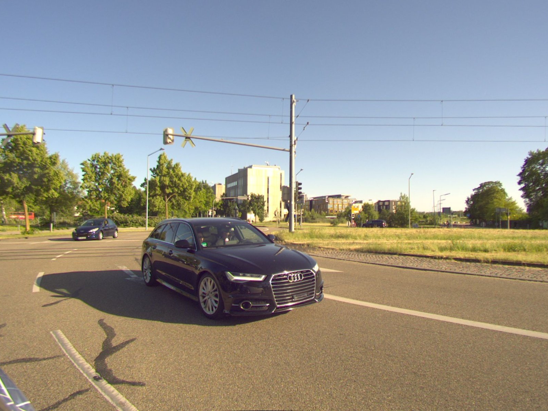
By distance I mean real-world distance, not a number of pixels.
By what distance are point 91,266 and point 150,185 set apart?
128ft

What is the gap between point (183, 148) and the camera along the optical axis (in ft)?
64.4

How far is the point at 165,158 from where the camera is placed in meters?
48.5

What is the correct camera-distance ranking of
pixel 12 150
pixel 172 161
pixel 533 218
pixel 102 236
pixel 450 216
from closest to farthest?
pixel 102 236, pixel 12 150, pixel 172 161, pixel 450 216, pixel 533 218

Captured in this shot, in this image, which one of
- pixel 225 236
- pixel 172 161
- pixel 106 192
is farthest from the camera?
pixel 172 161

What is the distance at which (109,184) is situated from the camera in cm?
3822

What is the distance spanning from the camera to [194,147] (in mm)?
19935

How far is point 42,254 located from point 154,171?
36310 millimetres

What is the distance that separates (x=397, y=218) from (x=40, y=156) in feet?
218

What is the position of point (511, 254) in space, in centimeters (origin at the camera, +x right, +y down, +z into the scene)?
(747, 149, 1093)

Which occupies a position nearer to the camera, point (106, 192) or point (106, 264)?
point (106, 264)

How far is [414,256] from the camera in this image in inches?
443

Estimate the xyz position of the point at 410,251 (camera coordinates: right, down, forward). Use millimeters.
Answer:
(4699, 1534, 11935)

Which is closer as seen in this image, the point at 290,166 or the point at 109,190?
the point at 290,166

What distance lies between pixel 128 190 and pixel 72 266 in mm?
34148

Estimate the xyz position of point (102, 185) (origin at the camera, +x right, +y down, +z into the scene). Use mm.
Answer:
(-20635, -2313, 40556)

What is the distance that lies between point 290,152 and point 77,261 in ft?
43.1

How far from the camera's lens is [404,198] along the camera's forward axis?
7476cm

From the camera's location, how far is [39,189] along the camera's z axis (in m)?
29.0

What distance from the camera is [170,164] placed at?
4786cm

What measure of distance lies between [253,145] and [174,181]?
29157 mm

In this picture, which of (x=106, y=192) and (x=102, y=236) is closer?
(x=102, y=236)

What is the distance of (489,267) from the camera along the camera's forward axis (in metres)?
8.94
